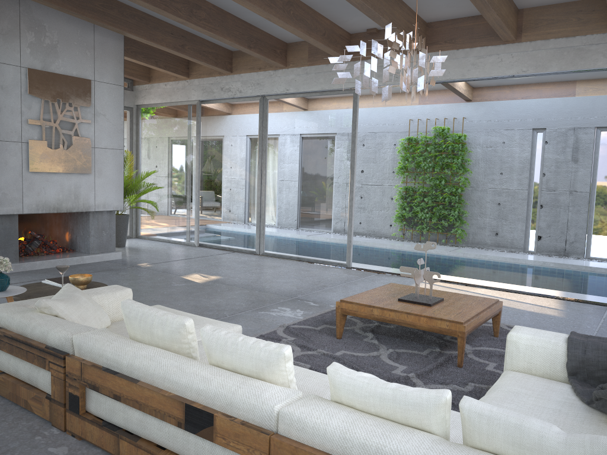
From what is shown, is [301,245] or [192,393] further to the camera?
[301,245]

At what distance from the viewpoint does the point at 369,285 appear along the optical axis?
6850 millimetres

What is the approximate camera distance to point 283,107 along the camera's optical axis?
8.75 meters

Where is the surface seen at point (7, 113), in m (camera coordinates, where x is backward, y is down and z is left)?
(-6.71, -1.46, 3.78)

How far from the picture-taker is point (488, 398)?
2.66m

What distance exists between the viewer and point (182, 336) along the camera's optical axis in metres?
2.55

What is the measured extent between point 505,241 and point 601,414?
8791mm

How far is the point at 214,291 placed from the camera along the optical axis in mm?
6229

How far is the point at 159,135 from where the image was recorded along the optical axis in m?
10.4

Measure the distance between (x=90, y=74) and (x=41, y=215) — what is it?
104 inches

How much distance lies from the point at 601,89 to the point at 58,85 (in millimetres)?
9262

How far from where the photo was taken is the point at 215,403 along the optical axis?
215 cm

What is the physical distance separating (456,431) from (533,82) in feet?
31.9

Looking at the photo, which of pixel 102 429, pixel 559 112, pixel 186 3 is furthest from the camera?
pixel 559 112

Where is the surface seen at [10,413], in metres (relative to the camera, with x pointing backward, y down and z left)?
(-2.96, 1.05, 1.65)

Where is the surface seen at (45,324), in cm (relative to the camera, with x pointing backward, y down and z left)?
(-292, 54, 144)

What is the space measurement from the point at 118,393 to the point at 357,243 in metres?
9.46

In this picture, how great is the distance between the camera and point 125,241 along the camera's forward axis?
960 cm

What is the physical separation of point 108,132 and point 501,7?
564 centimetres

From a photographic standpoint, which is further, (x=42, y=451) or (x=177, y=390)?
(x=42, y=451)

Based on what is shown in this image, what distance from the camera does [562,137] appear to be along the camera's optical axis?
10095 millimetres

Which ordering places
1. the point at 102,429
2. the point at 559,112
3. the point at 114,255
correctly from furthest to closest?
the point at 559,112, the point at 114,255, the point at 102,429

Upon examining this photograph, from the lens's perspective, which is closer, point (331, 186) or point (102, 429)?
point (102, 429)
